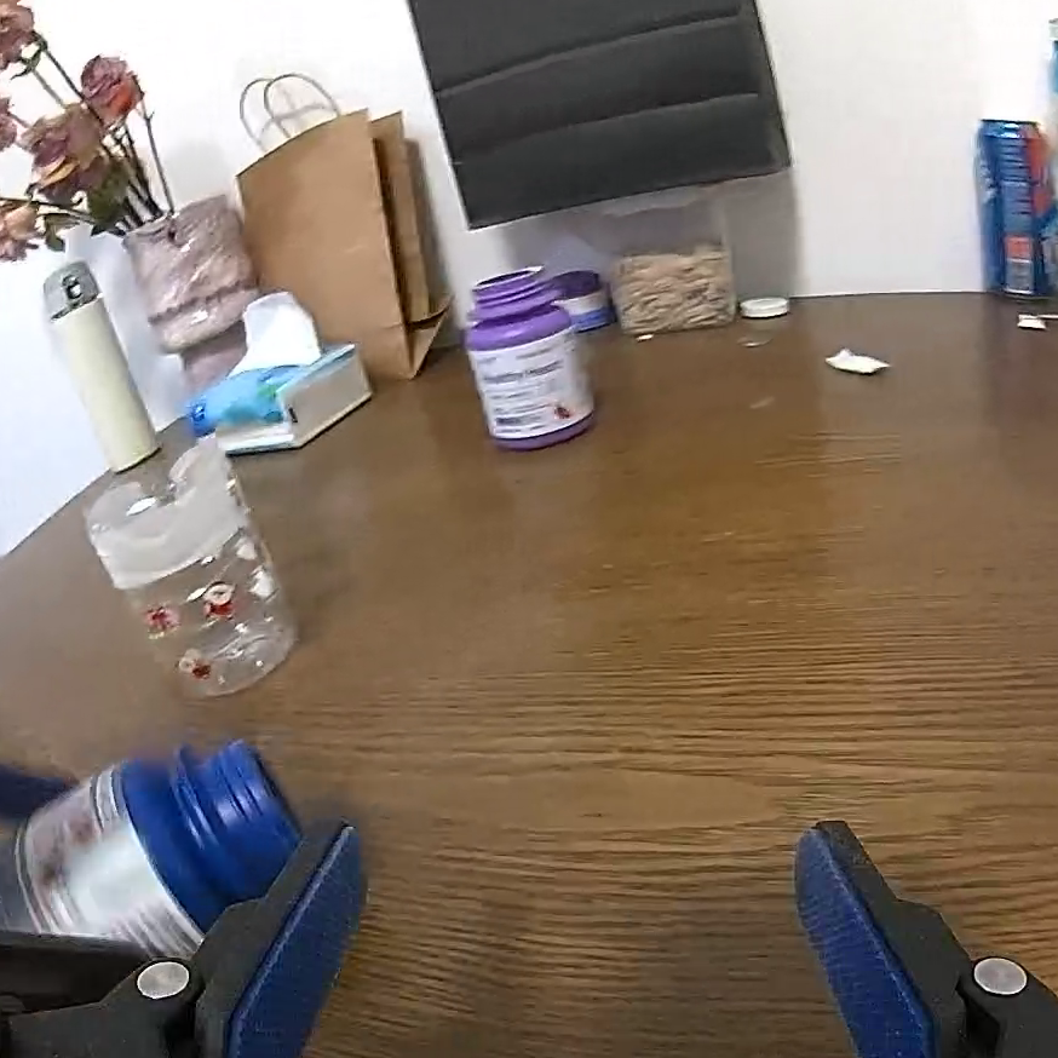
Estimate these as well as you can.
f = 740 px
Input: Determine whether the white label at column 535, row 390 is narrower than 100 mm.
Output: yes
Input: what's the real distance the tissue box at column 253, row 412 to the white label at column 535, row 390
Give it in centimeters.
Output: approximately 27.2 cm
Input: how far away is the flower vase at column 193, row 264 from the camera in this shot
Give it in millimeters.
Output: approximately 605 mm
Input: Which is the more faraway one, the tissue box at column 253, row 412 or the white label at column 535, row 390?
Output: the tissue box
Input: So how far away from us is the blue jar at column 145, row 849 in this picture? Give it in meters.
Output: approximately 0.140 m
